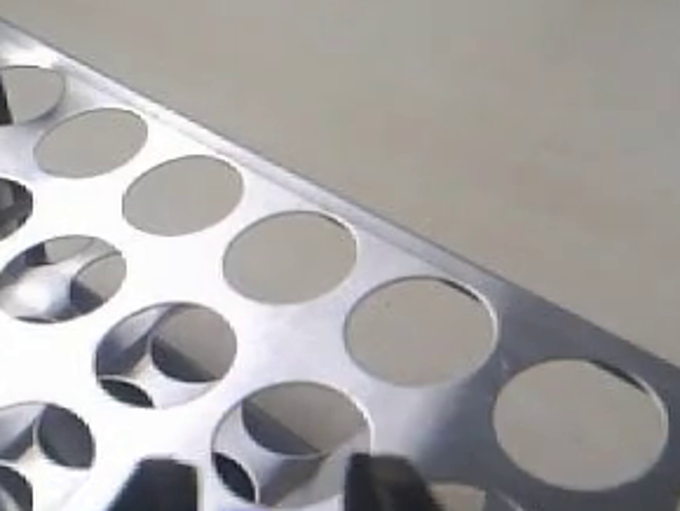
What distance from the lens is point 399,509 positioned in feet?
0.339

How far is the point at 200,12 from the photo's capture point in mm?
420

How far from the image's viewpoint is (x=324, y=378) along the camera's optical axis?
160 millimetres

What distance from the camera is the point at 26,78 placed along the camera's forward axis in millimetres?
235

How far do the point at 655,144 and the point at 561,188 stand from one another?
1.35 inches

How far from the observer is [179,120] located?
0.211 m

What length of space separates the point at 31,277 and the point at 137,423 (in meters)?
0.047

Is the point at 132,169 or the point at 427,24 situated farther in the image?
the point at 427,24

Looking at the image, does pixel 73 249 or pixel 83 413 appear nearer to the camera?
pixel 83 413

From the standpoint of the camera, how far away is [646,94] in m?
0.359

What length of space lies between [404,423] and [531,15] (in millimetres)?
277

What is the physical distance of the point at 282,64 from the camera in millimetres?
387

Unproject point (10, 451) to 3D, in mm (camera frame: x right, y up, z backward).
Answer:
(-46, -27, -159)

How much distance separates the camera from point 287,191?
0.192 metres

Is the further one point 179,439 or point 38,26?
point 38,26

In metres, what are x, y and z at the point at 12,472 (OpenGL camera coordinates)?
(-0.045, -0.030, -0.157)

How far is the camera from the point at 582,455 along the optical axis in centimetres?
25.1

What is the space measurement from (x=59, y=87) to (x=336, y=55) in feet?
0.568

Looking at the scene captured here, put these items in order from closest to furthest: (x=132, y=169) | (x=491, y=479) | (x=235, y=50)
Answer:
(x=491, y=479)
(x=132, y=169)
(x=235, y=50)

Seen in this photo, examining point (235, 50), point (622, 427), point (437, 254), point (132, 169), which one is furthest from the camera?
point (235, 50)

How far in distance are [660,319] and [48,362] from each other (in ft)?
0.551

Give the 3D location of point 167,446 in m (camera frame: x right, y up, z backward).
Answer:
(-0.023, -0.025, -0.153)
